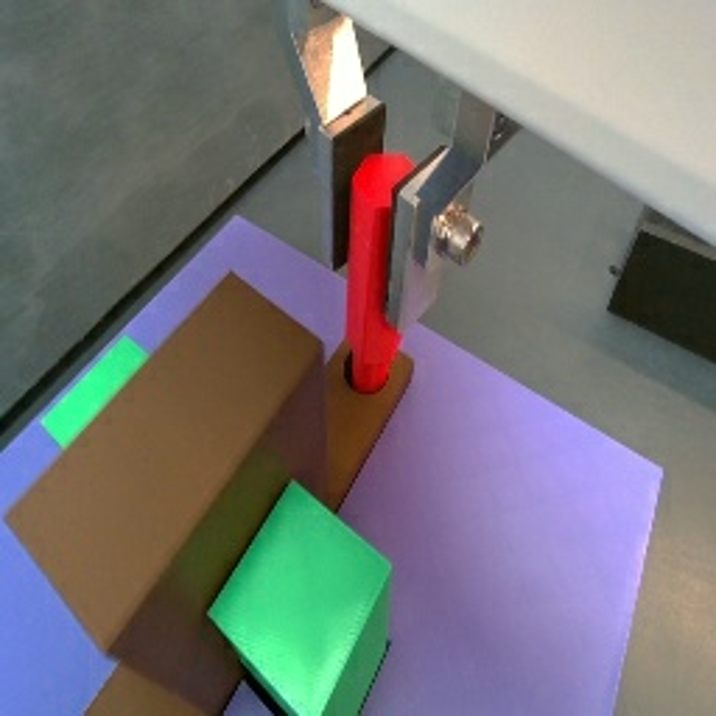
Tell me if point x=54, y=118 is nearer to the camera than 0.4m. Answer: yes
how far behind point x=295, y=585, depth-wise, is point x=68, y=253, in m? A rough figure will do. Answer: around 0.18m
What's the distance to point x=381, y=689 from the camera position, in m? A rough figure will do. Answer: around 0.14m
